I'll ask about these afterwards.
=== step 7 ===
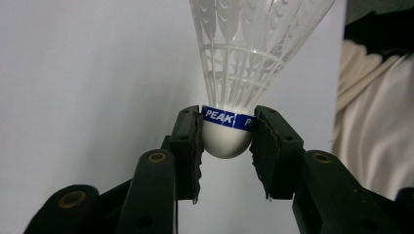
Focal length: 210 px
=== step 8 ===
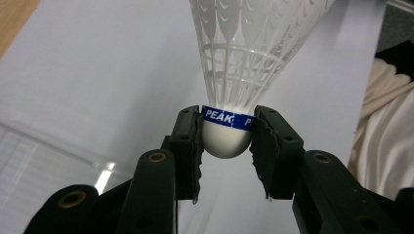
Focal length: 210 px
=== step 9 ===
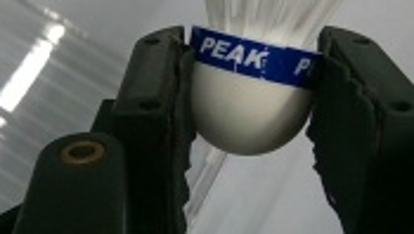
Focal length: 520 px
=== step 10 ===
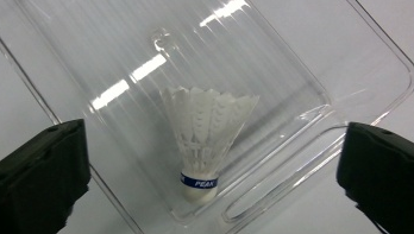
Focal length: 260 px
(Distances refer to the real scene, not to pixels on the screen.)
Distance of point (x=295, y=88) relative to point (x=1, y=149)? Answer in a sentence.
The distance separating point (x=1, y=149) and point (x=295, y=88) is roughly 23.7 centimetres.

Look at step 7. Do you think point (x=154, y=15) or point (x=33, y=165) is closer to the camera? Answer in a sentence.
In the comparison between point (x=154, y=15) and point (x=33, y=165), the closer to the camera is point (x=33, y=165).

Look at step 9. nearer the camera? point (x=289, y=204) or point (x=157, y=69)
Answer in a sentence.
When point (x=289, y=204) and point (x=157, y=69) are compared by distance to the camera, the closer is point (x=157, y=69).

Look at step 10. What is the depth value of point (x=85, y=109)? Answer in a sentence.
The estimated depth of point (x=85, y=109) from the camera is 19.7 centimetres.

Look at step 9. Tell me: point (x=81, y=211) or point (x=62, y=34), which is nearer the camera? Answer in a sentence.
Out of point (x=81, y=211) and point (x=62, y=34), closest to the camera is point (x=81, y=211).

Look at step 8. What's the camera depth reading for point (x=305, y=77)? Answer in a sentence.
The camera is separated from point (x=305, y=77) by 30.8 centimetres.

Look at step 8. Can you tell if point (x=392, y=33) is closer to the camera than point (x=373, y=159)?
Nope.

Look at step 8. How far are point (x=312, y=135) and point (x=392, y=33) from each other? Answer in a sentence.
Going straight from point (x=312, y=135) to point (x=392, y=33) covers 123.7 centimetres.

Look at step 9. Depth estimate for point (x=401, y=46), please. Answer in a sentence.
Measured from the camera, point (x=401, y=46) is 28.7 centimetres away.

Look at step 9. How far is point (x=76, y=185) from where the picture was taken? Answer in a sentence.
Seen from the camera, point (x=76, y=185) lies at a depth of 6.6 centimetres.

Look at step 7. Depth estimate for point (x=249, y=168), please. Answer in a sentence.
The photo places point (x=249, y=168) at a depth of 23.1 centimetres.

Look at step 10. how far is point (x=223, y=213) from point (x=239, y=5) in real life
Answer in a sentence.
Taking depth into account, point (x=239, y=5) and point (x=223, y=213) are 16.6 centimetres apart.

